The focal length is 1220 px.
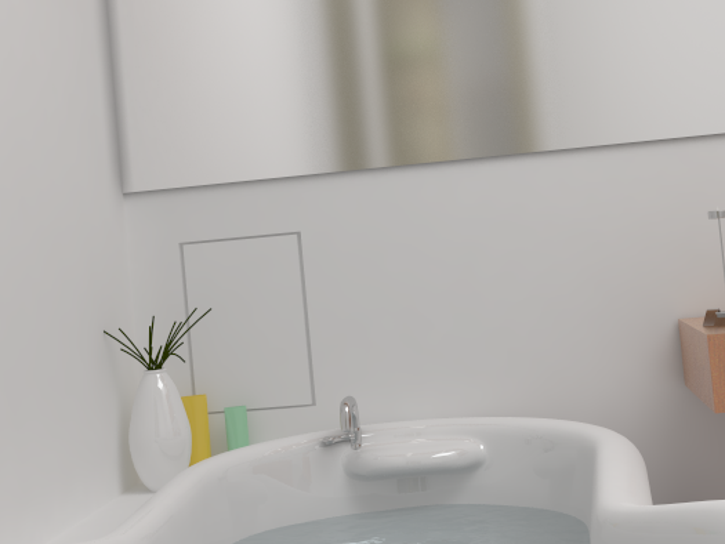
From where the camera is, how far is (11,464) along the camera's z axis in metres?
1.81

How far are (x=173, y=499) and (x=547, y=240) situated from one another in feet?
2.94

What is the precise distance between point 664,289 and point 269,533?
84 centimetres

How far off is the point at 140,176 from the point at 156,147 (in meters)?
0.07

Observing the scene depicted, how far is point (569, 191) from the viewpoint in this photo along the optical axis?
2.29 meters

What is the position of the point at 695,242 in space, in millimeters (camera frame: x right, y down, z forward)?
(617, -55, 2265)

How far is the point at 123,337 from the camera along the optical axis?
234 cm

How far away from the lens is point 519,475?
2131 mm

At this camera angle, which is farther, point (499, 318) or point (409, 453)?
point (499, 318)

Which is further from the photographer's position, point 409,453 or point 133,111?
point 133,111

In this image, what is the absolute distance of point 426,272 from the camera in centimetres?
233

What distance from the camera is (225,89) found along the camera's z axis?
2.36 meters

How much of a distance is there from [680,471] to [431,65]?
885mm

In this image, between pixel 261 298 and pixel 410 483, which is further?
pixel 261 298

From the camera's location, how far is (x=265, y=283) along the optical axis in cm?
237

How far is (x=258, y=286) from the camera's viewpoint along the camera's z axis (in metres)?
2.37

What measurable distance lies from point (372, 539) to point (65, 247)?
2.30 feet

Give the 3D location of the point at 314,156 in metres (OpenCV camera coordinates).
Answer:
(-0.09, -0.22, 2.34)

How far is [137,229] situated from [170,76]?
31 centimetres

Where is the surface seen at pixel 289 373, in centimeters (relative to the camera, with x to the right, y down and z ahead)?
(-14, 19, 237)

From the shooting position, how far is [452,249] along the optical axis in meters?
2.32
